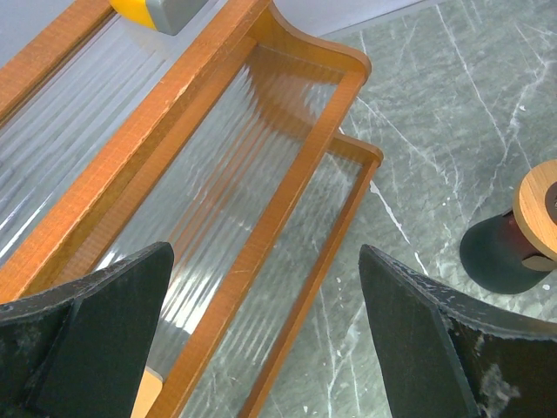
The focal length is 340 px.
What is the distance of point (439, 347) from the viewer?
0.276 ft

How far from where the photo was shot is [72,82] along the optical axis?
0.186 m

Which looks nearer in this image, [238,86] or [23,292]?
[23,292]

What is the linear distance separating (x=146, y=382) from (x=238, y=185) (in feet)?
0.592

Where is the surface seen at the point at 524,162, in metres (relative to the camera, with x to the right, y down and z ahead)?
(0.336, -0.067, 0.460)

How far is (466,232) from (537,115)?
0.231 meters

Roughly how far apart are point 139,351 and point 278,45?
0.336 meters

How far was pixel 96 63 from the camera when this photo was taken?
0.191 meters

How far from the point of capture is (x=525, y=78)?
519 mm

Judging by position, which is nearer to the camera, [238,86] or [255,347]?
[238,86]

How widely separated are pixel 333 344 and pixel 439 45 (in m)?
0.504

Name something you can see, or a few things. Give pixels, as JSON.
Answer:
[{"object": "rack", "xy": [287, 174]}]

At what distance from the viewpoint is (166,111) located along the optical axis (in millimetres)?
162

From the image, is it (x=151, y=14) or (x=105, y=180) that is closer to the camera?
(x=105, y=180)

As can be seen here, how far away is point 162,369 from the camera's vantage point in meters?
0.248

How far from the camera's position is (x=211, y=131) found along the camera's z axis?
33.7cm

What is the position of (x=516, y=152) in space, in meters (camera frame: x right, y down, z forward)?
(0.331, -0.081, 0.467)

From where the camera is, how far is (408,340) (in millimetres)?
104
